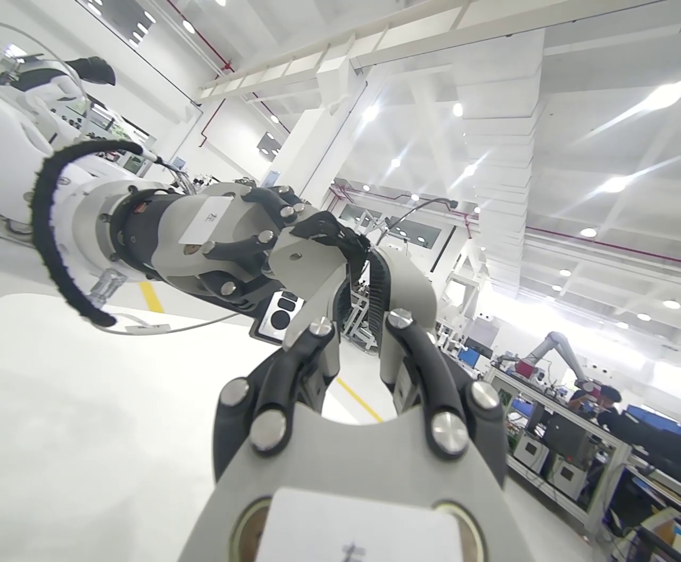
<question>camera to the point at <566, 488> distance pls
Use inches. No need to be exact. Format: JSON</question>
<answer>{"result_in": 86}</answer>
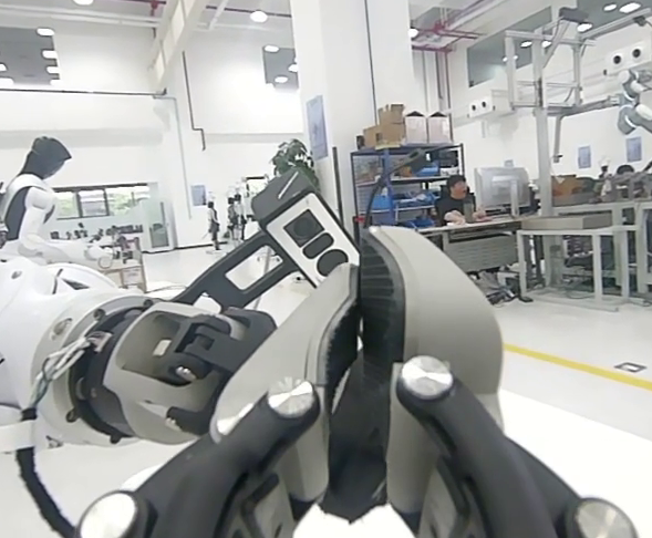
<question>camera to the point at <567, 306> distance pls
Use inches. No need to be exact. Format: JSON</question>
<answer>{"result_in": 146}</answer>
